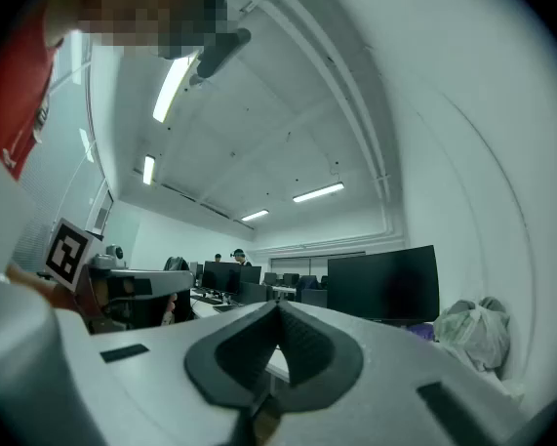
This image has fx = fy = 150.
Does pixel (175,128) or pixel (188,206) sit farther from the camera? pixel (188,206)
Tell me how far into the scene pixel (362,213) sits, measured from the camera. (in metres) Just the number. 3.77
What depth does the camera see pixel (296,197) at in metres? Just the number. 3.49
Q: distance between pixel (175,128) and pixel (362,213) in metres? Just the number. 4.96
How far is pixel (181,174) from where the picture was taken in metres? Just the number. 3.70
